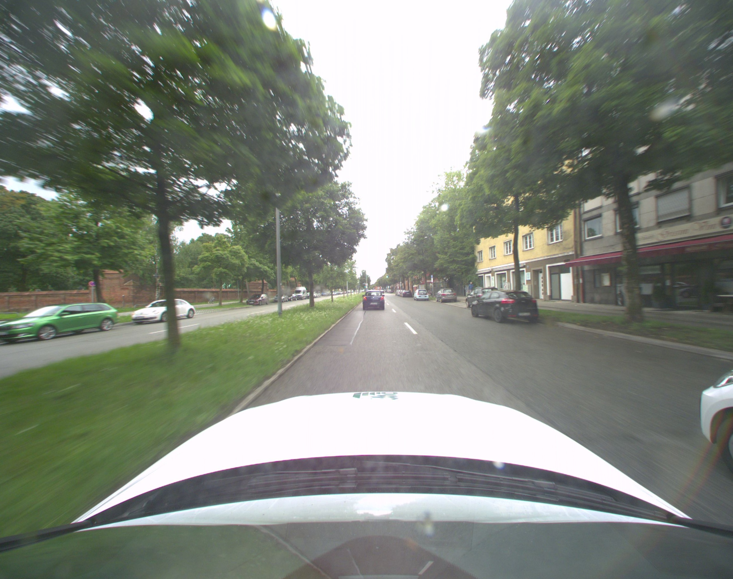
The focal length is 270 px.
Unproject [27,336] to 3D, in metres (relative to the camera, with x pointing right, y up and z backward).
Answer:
(-13.73, -1.89, -10.96)

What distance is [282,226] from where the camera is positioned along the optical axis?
14.6 metres

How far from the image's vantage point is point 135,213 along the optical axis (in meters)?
7.44

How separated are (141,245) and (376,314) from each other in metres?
15.3

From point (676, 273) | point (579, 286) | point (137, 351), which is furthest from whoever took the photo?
point (579, 286)

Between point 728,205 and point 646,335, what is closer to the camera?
point 646,335

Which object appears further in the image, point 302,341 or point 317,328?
point 317,328

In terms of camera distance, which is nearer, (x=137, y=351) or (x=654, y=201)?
(x=137, y=351)

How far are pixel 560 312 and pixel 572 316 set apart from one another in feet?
5.76

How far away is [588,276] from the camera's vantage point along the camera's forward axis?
59.2 ft

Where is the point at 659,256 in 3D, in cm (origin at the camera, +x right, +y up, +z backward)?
(1428, 154, -1360)

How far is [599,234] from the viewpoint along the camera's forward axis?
1712 centimetres

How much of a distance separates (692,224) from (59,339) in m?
27.1

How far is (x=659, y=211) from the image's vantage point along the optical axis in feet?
44.3

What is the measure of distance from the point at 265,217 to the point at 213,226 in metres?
1.56

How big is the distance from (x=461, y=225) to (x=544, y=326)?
7.68 m

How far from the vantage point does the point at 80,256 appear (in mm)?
14908

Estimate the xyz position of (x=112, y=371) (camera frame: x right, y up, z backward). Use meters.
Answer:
(-4.42, -1.40, -4.68)

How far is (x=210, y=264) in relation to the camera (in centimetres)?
2912

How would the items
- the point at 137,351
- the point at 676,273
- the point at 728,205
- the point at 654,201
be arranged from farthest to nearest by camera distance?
the point at 654,201 > the point at 676,273 > the point at 728,205 > the point at 137,351

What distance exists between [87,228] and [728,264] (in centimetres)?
3182

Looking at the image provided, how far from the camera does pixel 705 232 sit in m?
11.7

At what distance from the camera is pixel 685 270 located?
43.5 feet
